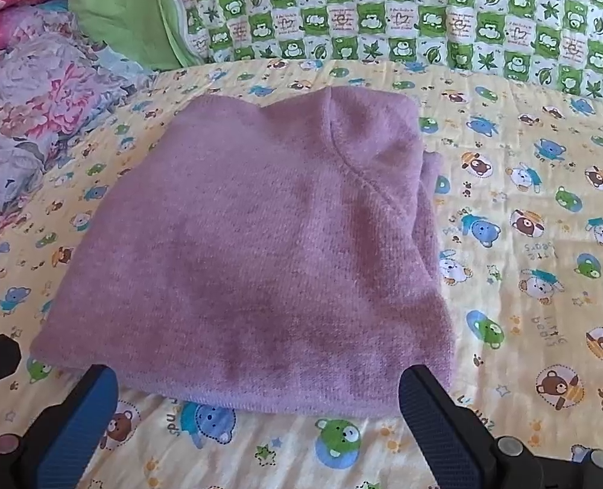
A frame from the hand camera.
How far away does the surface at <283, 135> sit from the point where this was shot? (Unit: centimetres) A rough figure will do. 31 cm
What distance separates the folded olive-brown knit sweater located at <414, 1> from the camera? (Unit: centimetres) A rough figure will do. not in view
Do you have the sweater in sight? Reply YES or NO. YES
